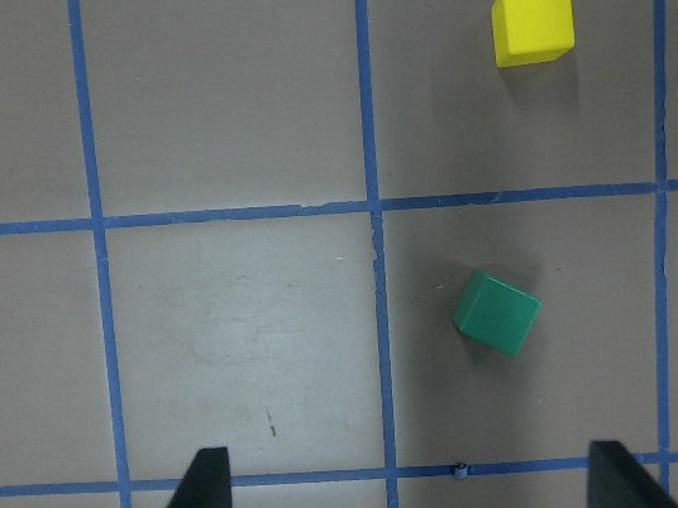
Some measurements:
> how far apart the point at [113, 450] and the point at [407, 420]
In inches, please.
10in
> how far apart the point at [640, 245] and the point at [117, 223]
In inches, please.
18in
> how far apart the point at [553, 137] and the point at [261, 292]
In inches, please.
11in
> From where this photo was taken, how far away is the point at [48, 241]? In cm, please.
52cm
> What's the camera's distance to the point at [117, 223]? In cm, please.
51cm
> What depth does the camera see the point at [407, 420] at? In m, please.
0.52m
